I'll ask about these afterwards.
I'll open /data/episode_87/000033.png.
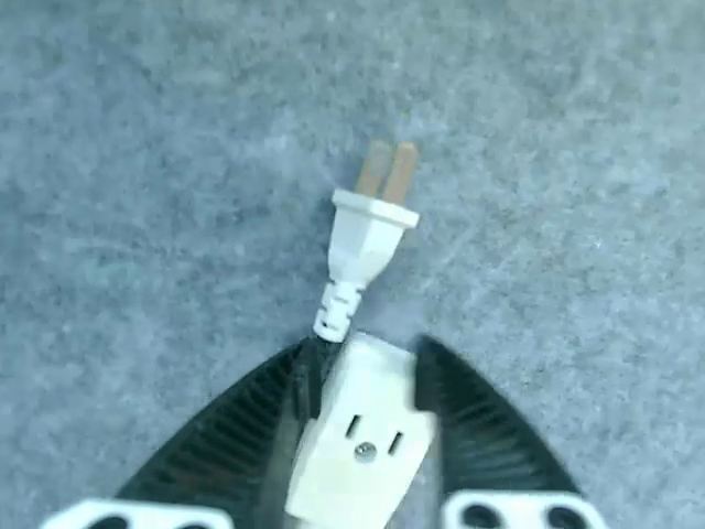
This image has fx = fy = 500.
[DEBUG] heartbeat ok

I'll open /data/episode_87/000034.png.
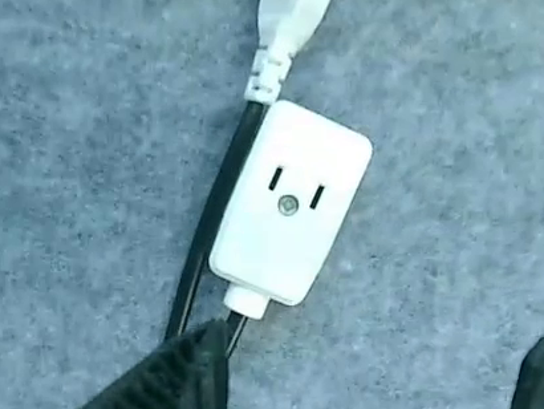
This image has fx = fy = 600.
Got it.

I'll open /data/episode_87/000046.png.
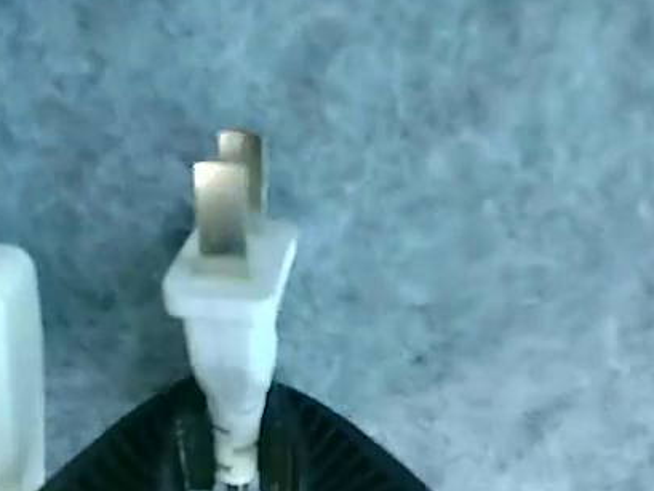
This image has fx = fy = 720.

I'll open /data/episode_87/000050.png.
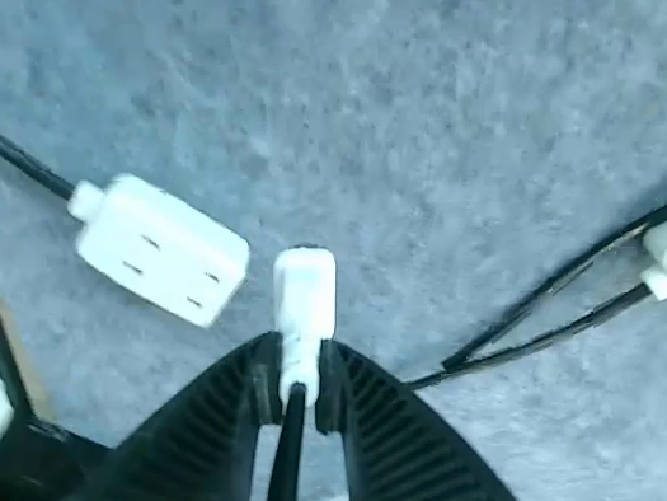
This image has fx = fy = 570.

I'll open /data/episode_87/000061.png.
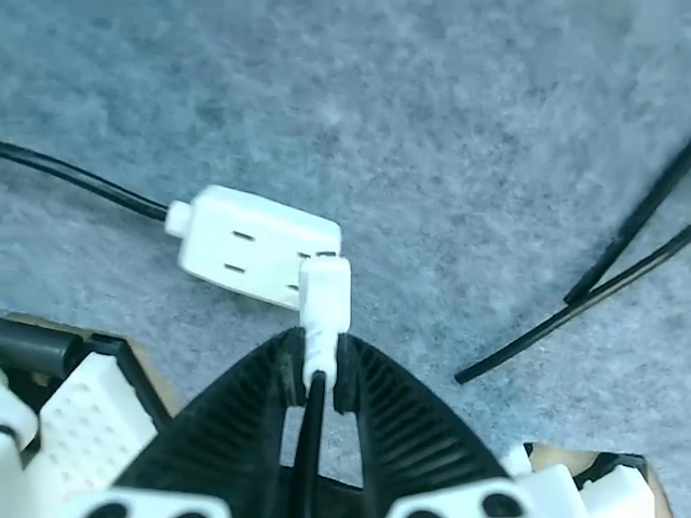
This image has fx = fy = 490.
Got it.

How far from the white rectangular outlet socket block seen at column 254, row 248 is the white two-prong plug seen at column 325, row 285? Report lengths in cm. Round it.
3
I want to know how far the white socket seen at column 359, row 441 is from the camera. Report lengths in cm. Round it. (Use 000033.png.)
13
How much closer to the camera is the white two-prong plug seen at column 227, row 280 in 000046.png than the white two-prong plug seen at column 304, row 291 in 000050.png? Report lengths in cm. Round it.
5
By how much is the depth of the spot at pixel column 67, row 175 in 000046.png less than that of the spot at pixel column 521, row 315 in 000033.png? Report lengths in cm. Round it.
4
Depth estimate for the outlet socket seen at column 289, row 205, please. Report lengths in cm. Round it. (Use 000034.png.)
16
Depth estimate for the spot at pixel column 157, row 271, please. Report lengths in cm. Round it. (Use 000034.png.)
17
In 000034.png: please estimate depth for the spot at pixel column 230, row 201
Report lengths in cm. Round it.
16
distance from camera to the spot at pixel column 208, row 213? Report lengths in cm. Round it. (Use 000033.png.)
14
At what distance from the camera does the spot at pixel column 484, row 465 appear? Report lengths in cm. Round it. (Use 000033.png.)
9
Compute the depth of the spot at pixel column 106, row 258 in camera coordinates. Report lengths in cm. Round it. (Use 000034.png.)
17
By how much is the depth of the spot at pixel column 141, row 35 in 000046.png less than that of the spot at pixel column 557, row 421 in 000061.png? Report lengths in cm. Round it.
11
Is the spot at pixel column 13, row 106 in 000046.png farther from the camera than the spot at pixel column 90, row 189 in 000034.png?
No.
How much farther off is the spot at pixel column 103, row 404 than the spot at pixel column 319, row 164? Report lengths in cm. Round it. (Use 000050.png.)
5
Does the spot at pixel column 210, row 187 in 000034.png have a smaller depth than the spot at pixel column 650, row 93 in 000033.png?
No.
